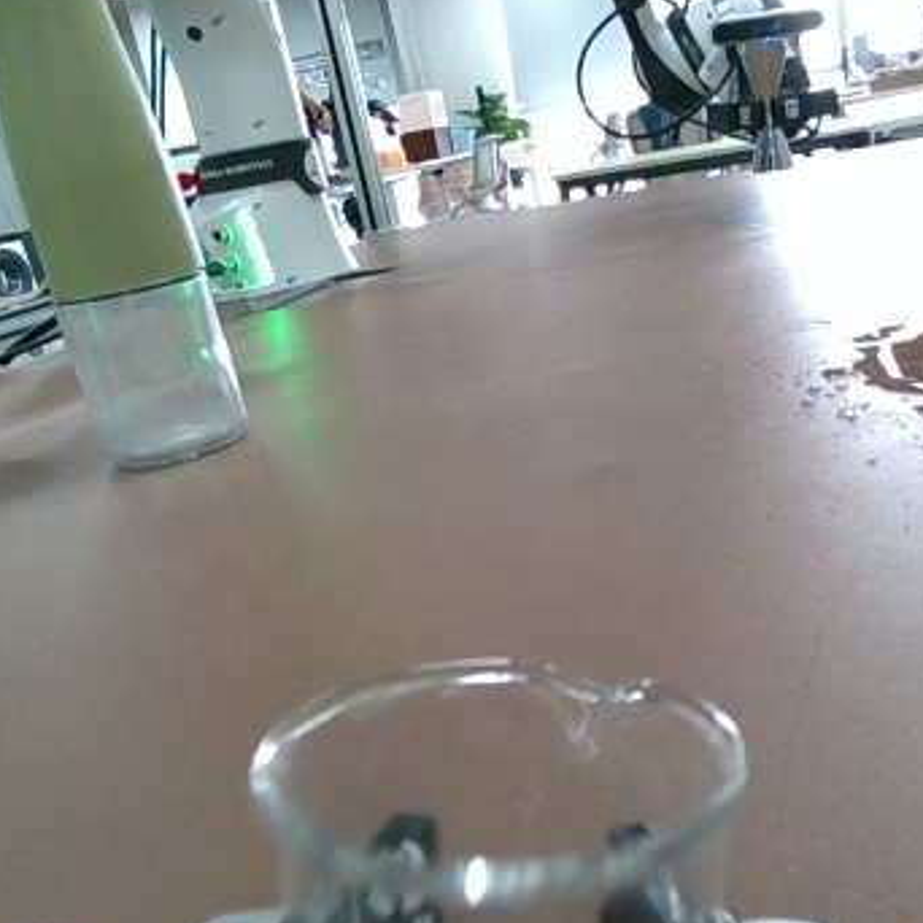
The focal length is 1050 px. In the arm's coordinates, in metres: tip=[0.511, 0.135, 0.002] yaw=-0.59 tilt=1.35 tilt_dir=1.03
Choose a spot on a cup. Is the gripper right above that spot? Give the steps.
Cup: pixel (500, 832)
Where the gripper would land: (531, 867)
Error right in the image ≈ -0.006 m
Error up in the image ≈ 0.008 m
Image right, in the arm's axes = (cos(yaw), sin(yaw)) = (cos(-0.59), sin(-0.59)) = (0.831, -0.556)
Image up, in the arm's axes = (-sin(yaw), cos(yaw)) = (0.556, 0.831)
Move = error right × image right + error up × image up = -0.006 × (0.831, -0.556) + 0.008 × (0.556, 0.831) = (-0.001, 0.010) m
New position = tip + move = (0.511, 0.135) + (-0.001, 0.010) = (0.510, 0.145) m
Length of the move = √((-0.001)² + 0.010²) = 0.010 m
Lined up (within 0.02 m)? 0.010 < 0.02, so yes
